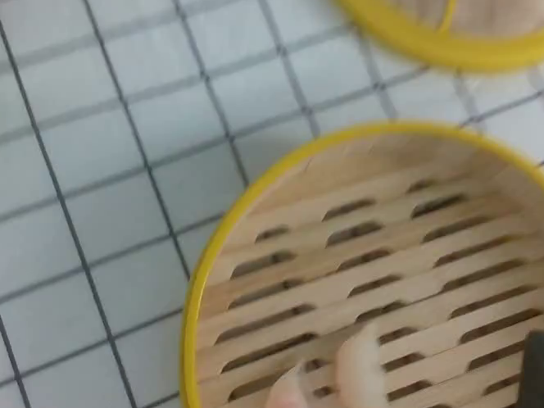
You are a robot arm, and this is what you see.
Find the distance between the spot at (51, 71) and the camera. (in centimeters) No need to be exact. Number only.
43

Find the distance between the spot at (324, 43) and the camera. (in centimeters) No need to be exact. Number only.
45

Find the distance between the spot at (271, 14) and the camera. (in centimeters) No need to be exact. Number only.
45

Find the distance between the spot at (518, 307) and the camera. (in centimeters) No need to be exact. Number only.
40

Find the distance between the spot at (224, 237) and the camera. (in centimeters) No need to be exact. Number only.
35

Find the distance between the spot at (20, 256) and the camera. (in centimeters) No need to be exact. Number only.
41

